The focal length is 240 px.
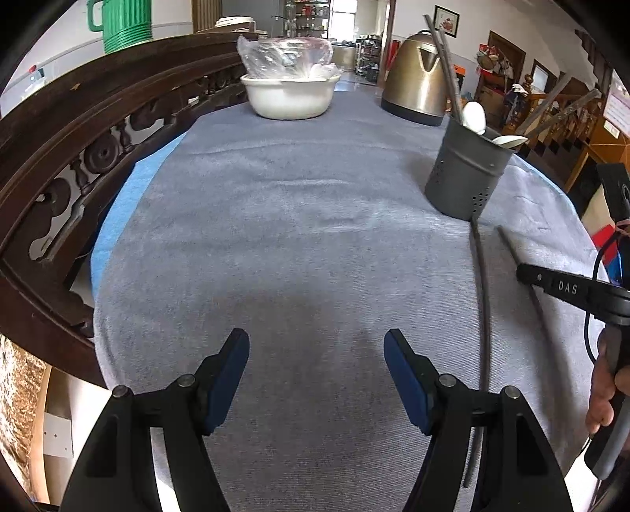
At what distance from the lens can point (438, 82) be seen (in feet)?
1.13

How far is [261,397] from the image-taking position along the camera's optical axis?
0.418 ft

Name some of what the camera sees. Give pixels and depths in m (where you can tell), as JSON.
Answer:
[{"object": "green jug", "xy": [121, 23]}, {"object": "carved dark wooden rail", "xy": [79, 157]}, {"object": "grey perforated utensil holder", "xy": [468, 177], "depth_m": 0.187}, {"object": "brass kettle", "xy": [417, 82], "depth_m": 0.355}, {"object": "white bowl", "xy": [289, 96], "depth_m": 0.320}]

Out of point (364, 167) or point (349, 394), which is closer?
point (349, 394)

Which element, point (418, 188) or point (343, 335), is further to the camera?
point (418, 188)

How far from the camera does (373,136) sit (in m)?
0.34

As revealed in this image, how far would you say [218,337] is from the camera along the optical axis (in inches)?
5.79

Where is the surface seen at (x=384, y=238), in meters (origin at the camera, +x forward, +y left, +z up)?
(0.204, -0.061, 0.027)

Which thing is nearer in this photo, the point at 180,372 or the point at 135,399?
the point at 135,399

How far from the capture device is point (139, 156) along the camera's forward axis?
0.926 ft

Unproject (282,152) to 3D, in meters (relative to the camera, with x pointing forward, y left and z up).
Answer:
(0.286, 0.041, 0.153)

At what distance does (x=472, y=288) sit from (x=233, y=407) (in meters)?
0.21

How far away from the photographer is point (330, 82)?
318mm

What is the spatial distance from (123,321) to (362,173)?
28.4 centimetres

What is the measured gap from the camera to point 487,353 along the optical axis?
143 mm

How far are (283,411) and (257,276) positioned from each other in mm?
98

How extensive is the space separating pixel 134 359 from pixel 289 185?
21.5 centimetres

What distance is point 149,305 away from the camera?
154 millimetres
